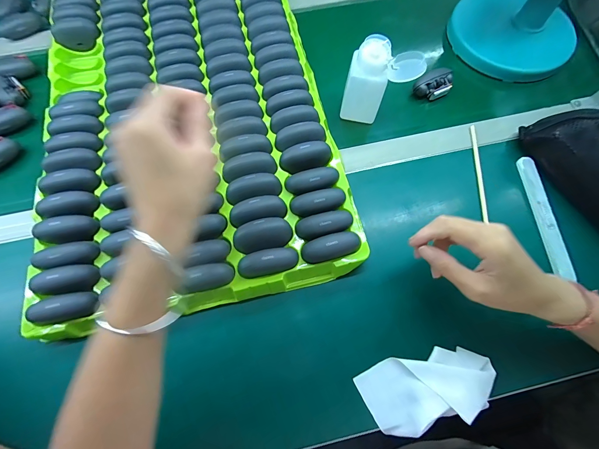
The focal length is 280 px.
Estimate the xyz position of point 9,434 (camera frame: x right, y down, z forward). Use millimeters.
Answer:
(-287, 207, 274)

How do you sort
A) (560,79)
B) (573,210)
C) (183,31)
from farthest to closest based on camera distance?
(560,79) → (183,31) → (573,210)

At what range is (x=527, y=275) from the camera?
0.243 metres

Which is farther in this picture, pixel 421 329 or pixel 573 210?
pixel 573 210

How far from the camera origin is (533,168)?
381 mm

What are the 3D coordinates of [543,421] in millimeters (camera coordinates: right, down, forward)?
(684, 553, 780)

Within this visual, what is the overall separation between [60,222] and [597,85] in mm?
830

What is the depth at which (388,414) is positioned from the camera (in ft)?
0.957

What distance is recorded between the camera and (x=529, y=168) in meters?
0.381

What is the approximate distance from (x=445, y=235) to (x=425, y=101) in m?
0.284

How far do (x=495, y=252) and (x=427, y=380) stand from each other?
0.506 ft

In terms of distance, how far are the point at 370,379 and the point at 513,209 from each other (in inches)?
12.24

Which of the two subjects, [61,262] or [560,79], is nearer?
[61,262]

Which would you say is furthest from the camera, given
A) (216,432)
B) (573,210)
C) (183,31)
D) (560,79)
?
(560,79)

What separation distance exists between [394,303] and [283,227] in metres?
0.155

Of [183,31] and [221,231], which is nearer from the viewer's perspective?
[221,231]

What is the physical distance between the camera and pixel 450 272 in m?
0.266

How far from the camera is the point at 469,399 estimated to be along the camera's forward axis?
0.941ft

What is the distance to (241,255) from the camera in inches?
12.93

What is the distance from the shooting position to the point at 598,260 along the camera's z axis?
34.4cm

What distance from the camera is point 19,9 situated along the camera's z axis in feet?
1.544

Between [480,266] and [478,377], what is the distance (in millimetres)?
131

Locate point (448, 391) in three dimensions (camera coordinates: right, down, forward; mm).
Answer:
(154, 174, 288)
